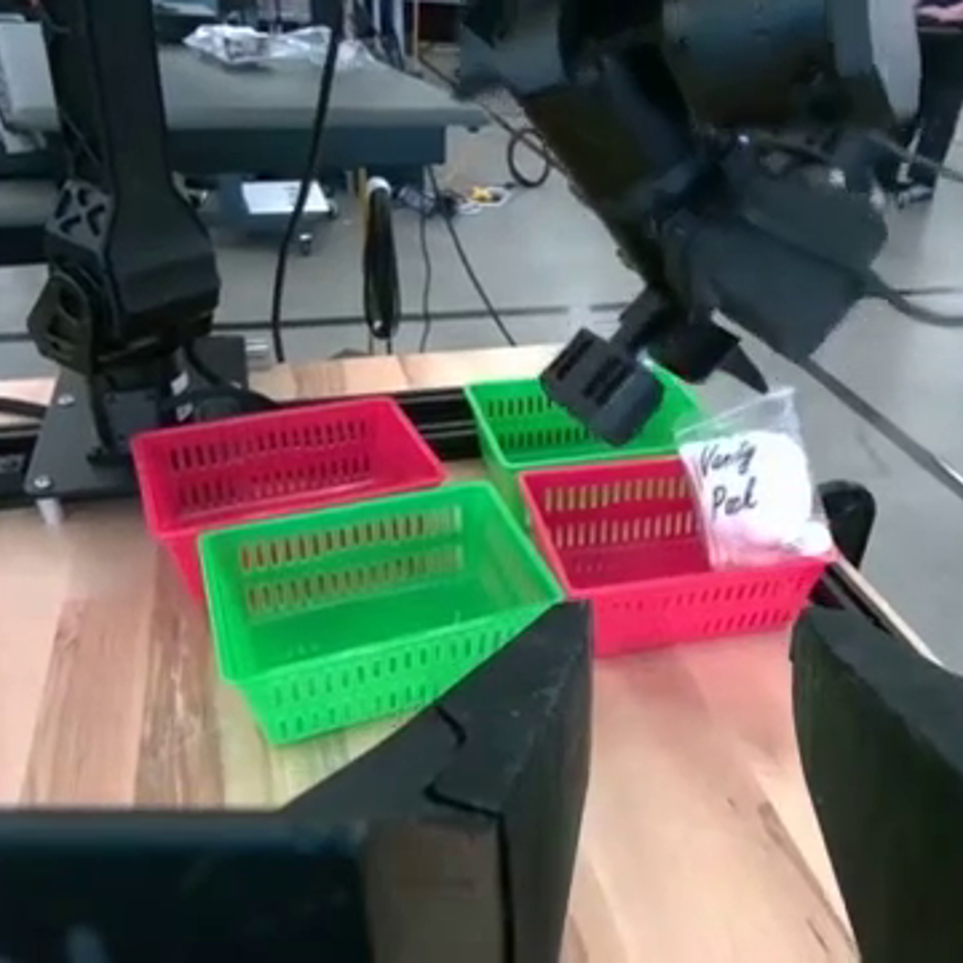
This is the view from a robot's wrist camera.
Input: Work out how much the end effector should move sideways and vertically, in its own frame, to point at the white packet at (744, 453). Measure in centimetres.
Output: 6.1 centimetres right; 9.5 centimetres down
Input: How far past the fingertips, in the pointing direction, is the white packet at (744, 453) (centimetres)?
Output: 35.7 centimetres
